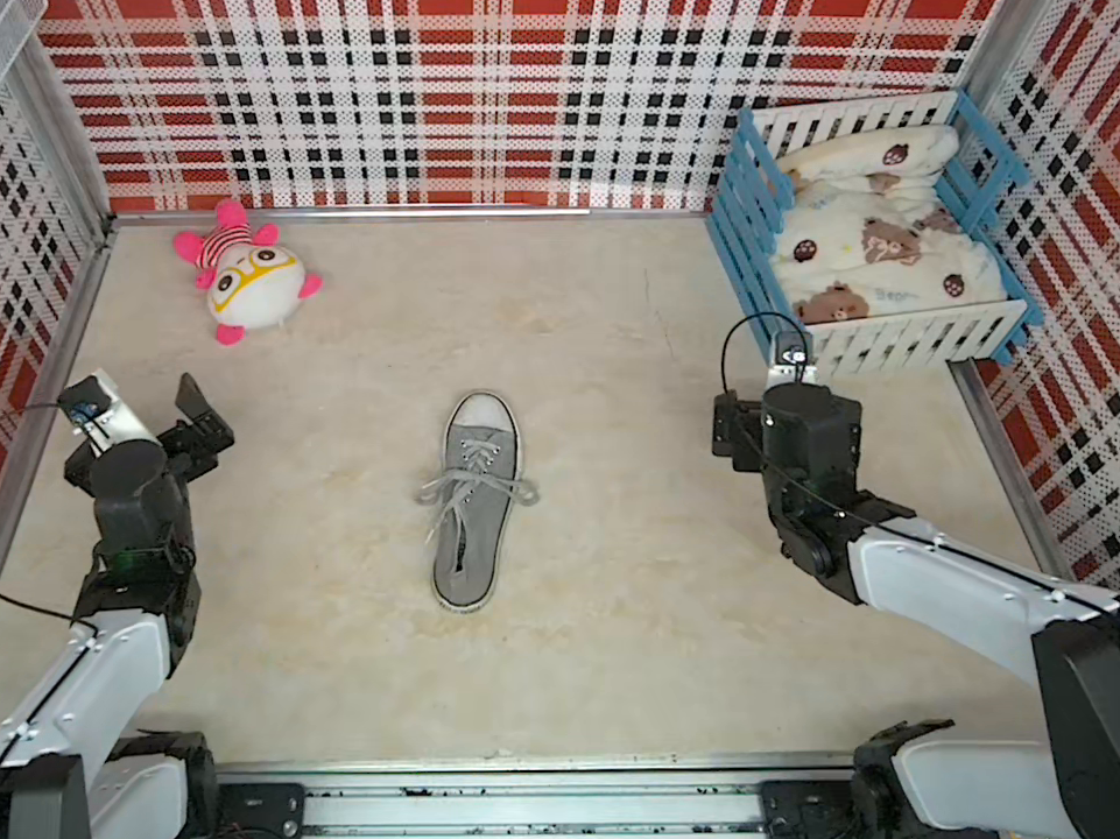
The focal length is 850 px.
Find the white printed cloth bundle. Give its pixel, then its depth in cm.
(865, 230), 105.9 cm
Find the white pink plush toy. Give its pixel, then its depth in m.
(248, 279), 1.064 m
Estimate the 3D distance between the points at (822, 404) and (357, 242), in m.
0.709
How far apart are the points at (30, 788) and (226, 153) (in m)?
0.940
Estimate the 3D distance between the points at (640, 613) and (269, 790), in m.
0.390
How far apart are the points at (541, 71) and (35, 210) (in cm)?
69.2
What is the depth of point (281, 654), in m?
0.856
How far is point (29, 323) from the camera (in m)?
1.105
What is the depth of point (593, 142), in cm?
121.3
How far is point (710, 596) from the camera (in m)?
0.887
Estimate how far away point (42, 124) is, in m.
1.097
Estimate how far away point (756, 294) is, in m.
1.082
